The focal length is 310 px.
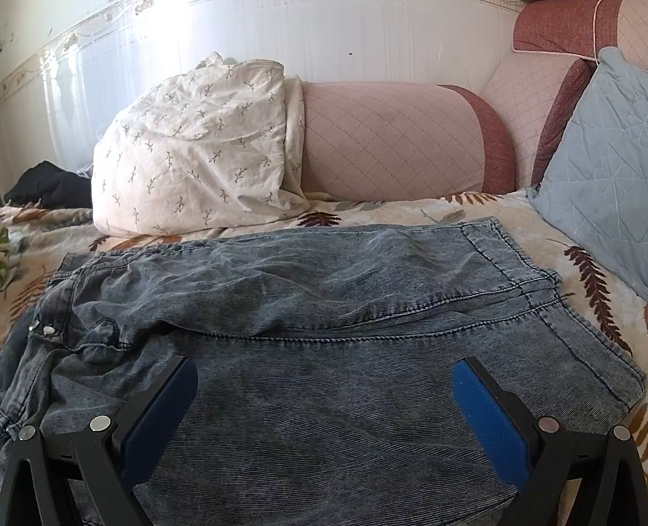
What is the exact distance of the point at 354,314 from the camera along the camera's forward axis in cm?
25.5

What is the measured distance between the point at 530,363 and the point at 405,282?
137mm

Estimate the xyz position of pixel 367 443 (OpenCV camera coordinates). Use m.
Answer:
(0.028, 0.114, 0.169)

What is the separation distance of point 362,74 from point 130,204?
2.073 ft

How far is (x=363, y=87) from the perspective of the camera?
54.5cm

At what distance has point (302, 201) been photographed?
0.46m

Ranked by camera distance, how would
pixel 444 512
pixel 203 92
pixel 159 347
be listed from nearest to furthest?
pixel 444 512
pixel 159 347
pixel 203 92

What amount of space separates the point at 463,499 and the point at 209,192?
460 mm

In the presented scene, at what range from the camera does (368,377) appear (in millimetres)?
215

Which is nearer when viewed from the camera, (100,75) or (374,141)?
(374,141)

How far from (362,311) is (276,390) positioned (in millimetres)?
98

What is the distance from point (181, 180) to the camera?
41.0cm

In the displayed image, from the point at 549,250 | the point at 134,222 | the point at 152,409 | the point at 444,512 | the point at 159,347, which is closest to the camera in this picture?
the point at 152,409

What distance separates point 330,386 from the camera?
0.688 ft

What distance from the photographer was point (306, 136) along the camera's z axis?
1.620 feet

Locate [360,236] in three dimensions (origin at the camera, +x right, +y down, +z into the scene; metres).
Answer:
(0.046, -0.033, 0.385)

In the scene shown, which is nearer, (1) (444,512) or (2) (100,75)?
(1) (444,512)

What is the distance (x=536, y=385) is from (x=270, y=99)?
53.1 centimetres

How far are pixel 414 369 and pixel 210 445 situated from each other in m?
0.16

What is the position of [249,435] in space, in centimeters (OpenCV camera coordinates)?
(-4.9, 11.4, 17.6)

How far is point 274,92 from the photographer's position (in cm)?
46.7

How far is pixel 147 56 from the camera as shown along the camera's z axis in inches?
23.81

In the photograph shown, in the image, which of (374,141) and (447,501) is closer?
(447,501)
